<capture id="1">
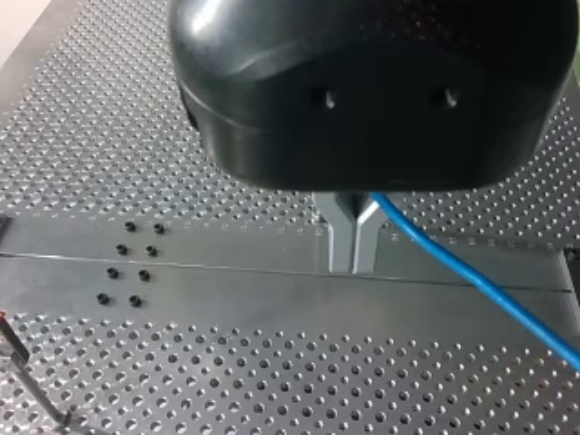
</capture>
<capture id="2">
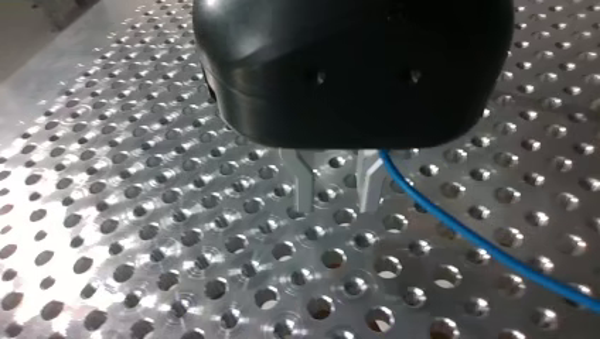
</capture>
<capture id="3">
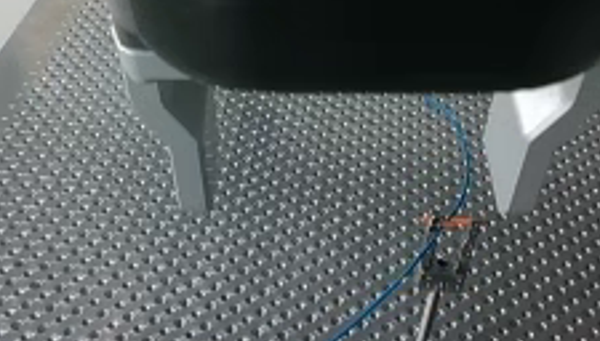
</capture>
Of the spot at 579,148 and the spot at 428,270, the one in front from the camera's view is the spot at 428,270.
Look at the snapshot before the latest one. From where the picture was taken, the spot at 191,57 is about 0.276 m away.
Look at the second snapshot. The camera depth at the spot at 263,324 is 0.149 m.
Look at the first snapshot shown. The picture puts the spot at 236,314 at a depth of 0.511 m.
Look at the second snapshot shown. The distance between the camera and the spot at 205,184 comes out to 0.199 m.
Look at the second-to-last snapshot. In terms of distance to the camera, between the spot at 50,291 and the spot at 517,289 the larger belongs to the spot at 50,291.
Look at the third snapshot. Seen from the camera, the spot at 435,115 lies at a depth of 0.844 m.
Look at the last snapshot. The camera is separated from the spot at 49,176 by 0.739 m.
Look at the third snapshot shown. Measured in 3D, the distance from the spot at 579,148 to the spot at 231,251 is 0.376 m.
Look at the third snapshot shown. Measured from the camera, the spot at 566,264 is 0.695 m away.
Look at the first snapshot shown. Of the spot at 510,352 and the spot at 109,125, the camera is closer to the spot at 510,352.
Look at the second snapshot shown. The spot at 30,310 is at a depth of 0.166 m.
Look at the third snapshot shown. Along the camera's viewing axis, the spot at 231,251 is 0.683 m out.
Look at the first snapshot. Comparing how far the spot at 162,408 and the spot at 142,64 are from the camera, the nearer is the spot at 162,408.
